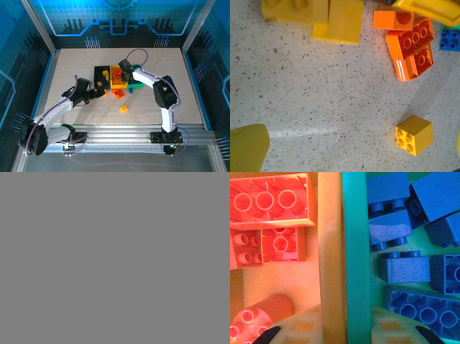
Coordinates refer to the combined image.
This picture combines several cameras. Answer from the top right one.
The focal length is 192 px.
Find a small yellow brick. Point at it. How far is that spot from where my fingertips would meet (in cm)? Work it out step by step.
Where the fingertips would meet: pixel (361, 134), depth ≈ 9.3 cm
Small yellow brick: pixel (414, 134), depth ≈ 24.1 cm
Forward = object depth − fingertip depth = 24.1 − 9.3 = 14.8 cm
Right of the fingertips ≈ 6.9 cm
Down from the fingertips ≈ 5.5 cm
Total distance = √(forward² + right² + down²) = √(14.8² + 6.9² + 5.5²) = 17.2 cm
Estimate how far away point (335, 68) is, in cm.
19.6
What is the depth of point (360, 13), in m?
0.167
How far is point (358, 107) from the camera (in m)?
0.220
